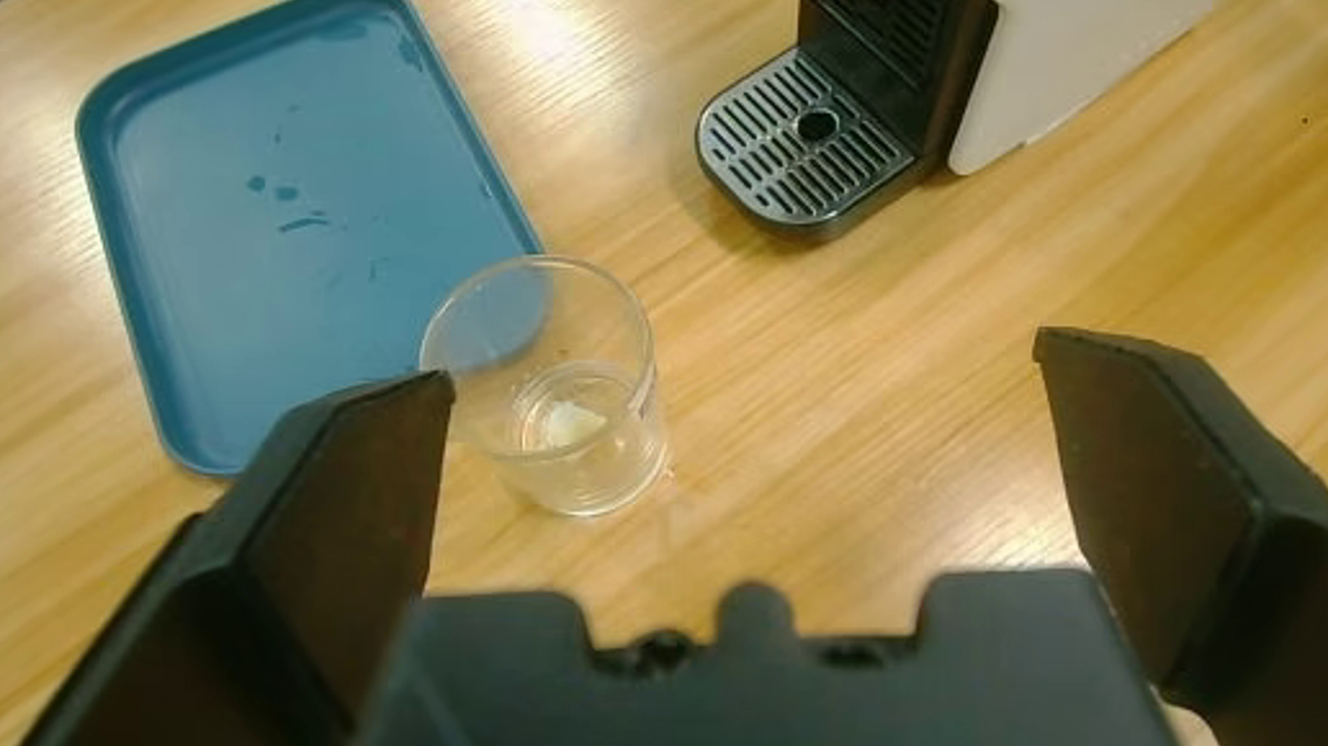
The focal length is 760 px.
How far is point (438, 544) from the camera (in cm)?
30.2
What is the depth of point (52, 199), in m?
0.36
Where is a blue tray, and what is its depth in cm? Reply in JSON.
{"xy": [297, 186], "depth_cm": 35.9}
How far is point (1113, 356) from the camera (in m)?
0.10
